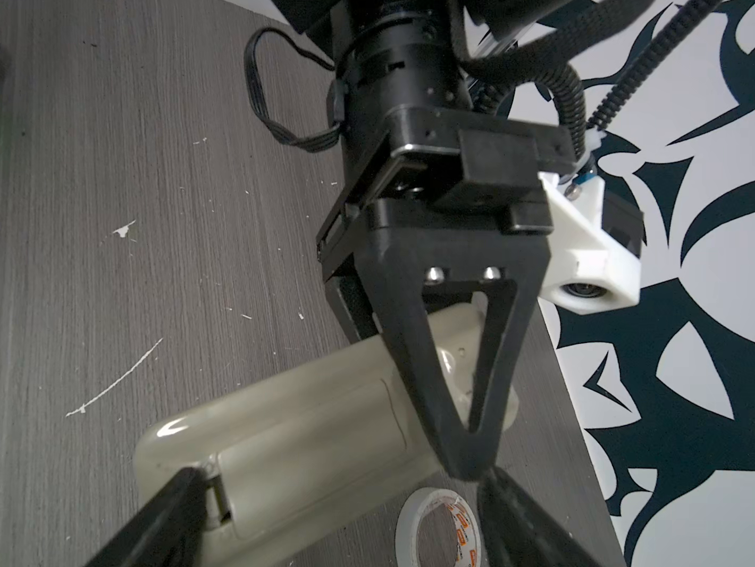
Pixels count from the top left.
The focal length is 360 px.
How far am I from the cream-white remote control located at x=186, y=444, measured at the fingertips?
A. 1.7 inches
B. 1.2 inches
A

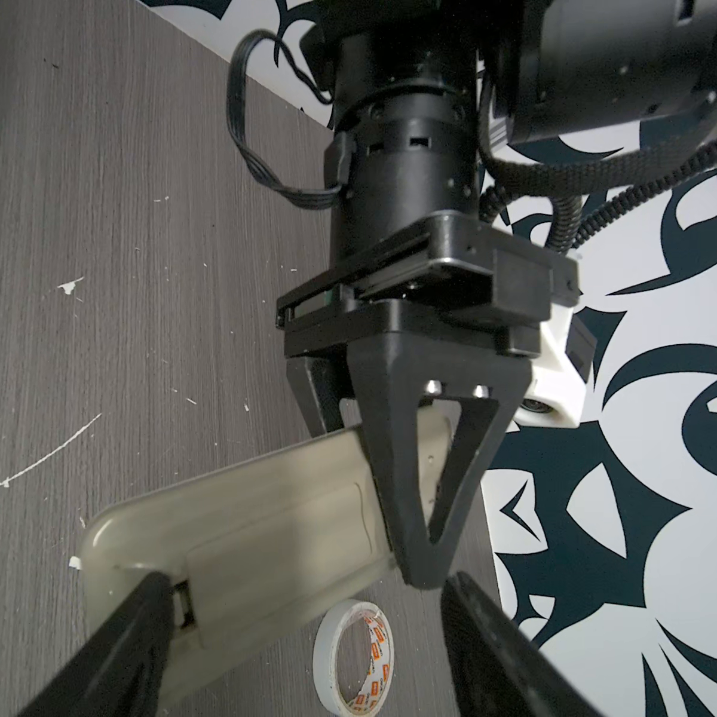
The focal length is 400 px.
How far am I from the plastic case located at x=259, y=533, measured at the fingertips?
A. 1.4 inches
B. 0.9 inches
B

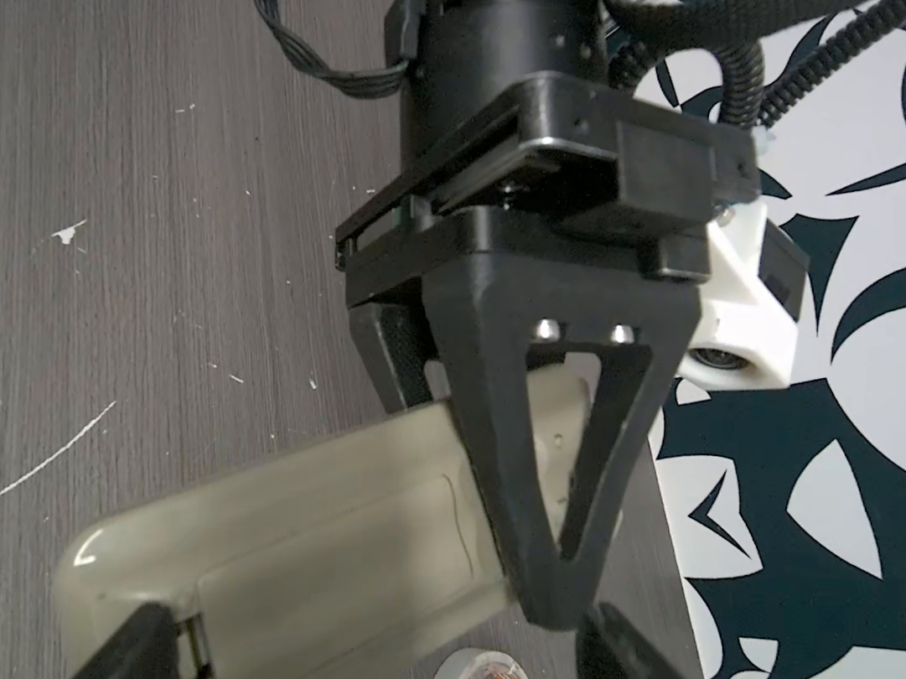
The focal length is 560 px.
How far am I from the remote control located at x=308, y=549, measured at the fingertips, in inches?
0.8 inches

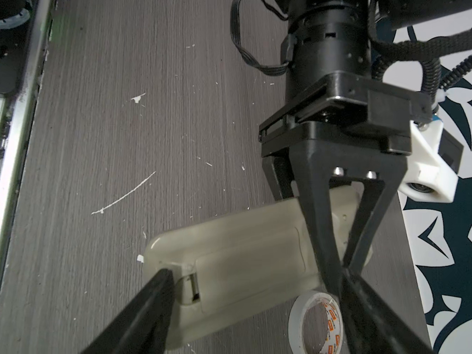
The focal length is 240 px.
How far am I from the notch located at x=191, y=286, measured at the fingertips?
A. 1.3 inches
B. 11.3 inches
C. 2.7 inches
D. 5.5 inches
A

